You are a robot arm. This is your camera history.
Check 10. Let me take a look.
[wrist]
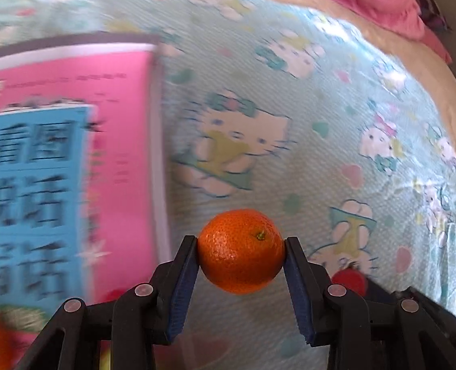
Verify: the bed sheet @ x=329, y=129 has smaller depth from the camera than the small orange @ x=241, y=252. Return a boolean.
False

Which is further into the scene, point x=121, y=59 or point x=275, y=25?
Point x=275, y=25.

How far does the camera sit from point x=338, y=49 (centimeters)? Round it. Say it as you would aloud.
Thirty-six centimetres.

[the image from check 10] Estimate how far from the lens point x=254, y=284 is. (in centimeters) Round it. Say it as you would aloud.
Ten centimetres.

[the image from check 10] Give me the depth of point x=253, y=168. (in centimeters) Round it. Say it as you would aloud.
Twenty-one centimetres.

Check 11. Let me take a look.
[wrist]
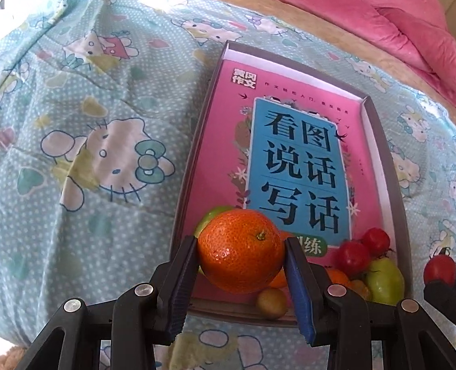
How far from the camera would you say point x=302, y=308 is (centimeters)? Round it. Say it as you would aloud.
Eight centimetres.

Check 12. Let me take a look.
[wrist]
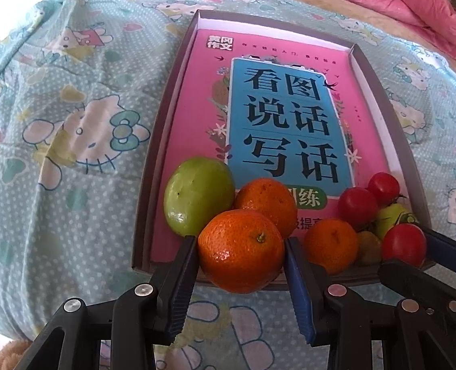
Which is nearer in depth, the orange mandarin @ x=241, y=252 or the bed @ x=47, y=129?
The orange mandarin.

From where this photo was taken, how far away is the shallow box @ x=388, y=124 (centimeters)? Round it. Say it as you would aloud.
Twenty-two centimetres.

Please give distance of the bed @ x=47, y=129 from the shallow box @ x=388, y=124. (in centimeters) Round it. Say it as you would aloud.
Thirty-four centimetres.

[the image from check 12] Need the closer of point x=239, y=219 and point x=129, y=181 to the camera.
Point x=239, y=219.

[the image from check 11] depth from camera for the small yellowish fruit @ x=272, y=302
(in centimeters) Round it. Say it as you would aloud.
Sixteen centimetres.

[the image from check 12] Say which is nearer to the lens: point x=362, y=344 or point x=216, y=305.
Point x=362, y=344.

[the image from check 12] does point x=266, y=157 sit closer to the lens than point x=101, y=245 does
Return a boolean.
False

